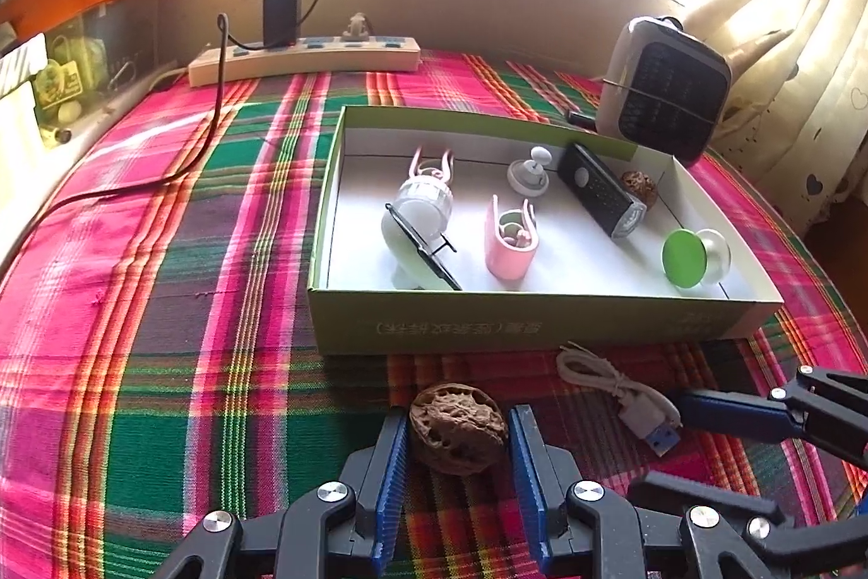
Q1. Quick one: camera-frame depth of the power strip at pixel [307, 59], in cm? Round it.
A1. The power strip at pixel [307, 59] lies at roughly 31 cm from the camera.

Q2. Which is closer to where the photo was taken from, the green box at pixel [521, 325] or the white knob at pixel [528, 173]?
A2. Of the green box at pixel [521, 325] and the white knob at pixel [528, 173], the camera is closer to the green box.

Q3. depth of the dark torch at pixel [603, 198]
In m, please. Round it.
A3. Seen from the camera, the dark torch at pixel [603, 198] lies at a depth of 0.21 m.

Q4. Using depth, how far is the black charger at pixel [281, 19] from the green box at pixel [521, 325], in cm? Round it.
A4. From the black charger at pixel [281, 19] to the green box at pixel [521, 325] it is 40 cm.

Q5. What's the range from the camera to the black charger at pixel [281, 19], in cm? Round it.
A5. From where the picture was taken, the black charger at pixel [281, 19] is about 28 cm away.

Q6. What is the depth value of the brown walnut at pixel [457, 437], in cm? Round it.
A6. In this image, the depth of the brown walnut at pixel [457, 437] is roughly 10 cm.

